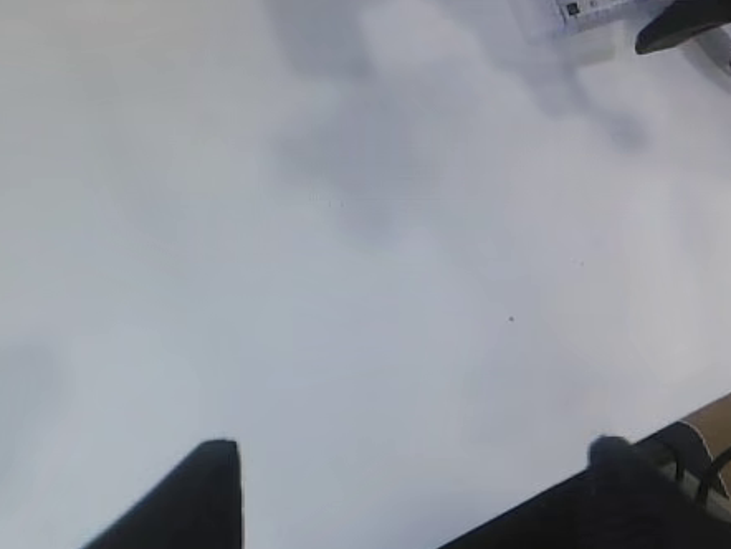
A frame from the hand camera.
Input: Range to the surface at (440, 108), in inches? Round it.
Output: 14 inches.
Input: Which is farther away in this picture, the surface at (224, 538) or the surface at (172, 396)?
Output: The surface at (172, 396).
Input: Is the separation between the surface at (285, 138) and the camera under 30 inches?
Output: Yes.
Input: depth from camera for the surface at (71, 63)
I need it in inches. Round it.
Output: 13 inches.
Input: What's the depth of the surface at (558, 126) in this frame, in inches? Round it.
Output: 14 inches.
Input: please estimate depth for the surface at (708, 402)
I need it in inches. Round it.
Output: 14 inches.
